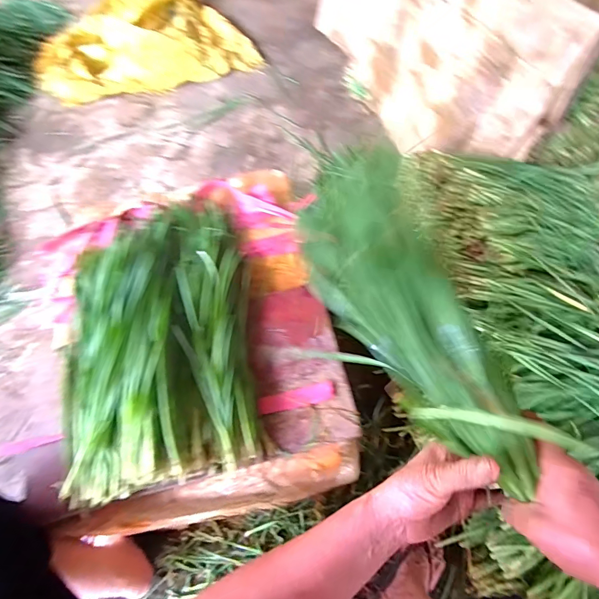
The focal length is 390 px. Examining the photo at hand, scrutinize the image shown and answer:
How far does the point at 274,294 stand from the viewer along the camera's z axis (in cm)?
64.0

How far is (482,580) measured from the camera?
24.02 inches

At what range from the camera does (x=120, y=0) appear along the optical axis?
1.78 m

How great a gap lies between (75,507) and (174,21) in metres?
1.74

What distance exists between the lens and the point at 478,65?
0.71 meters

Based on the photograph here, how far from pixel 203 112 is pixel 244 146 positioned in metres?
0.23

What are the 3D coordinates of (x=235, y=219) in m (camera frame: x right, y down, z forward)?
(-0.112, -0.143, 0.722)

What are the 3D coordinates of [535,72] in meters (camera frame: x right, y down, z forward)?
(0.389, -0.372, 0.626)

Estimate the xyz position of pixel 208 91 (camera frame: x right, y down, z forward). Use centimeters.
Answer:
(-32.1, -74.8, 146.1)

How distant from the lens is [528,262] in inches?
24.62

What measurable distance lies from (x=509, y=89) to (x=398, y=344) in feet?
1.86

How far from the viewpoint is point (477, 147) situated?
0.77 metres

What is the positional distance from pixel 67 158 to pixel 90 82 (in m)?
0.35

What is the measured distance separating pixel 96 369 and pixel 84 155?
1064 millimetres

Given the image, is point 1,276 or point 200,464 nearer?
point 200,464

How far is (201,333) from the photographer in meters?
0.56

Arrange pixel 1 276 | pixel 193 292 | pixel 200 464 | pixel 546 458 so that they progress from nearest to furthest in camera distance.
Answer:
pixel 546 458 < pixel 200 464 < pixel 193 292 < pixel 1 276

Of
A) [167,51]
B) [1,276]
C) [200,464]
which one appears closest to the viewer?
[200,464]

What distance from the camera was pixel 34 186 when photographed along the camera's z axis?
128.3cm

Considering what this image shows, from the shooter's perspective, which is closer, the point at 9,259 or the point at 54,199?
the point at 9,259

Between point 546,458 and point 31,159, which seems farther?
point 31,159

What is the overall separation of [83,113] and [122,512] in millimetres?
1417

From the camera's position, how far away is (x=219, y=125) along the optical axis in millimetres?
1374
